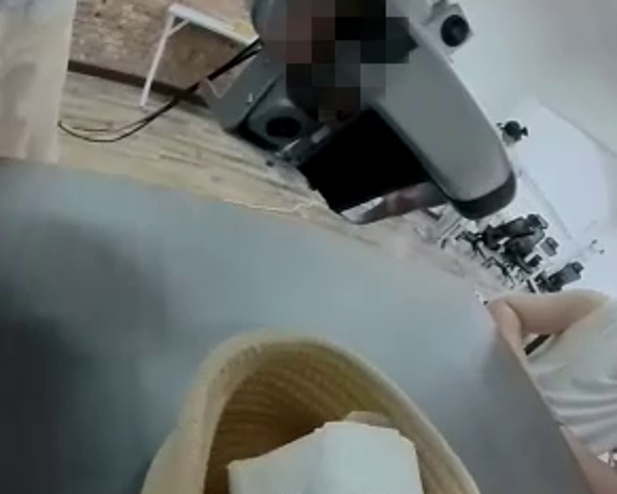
From the look of it, the spot at pixel x=465, y=355 is 44 centimetres from the camera.
The spot at pixel x=191, y=145 is at a depth of 241 centimetres.
Of the pair the spot at pixel x=414, y=68 and the spot at pixel x=512, y=266, the one farther out is the spot at pixel x=512, y=266.
The spot at pixel x=414, y=68 and the spot at pixel x=554, y=397 sit about 84 centimetres from each other.
The spot at pixel x=554, y=397 lies at roughly 59 centimetres from the camera.
